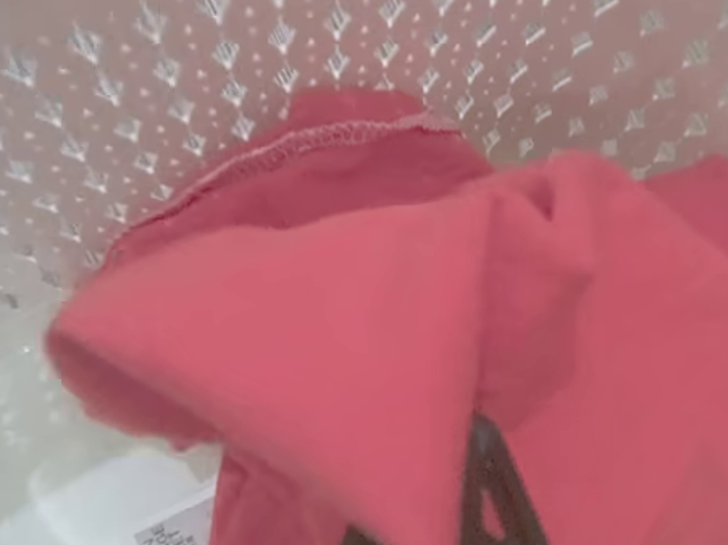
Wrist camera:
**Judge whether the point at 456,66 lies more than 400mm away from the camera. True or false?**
false

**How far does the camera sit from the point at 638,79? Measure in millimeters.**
about 187mm

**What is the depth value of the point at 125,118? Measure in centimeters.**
about 18.0cm

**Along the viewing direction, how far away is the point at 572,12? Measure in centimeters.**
about 18.0cm

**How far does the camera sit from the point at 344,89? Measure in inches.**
about 7.7in

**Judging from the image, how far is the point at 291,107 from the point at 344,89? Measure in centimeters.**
about 1.3cm

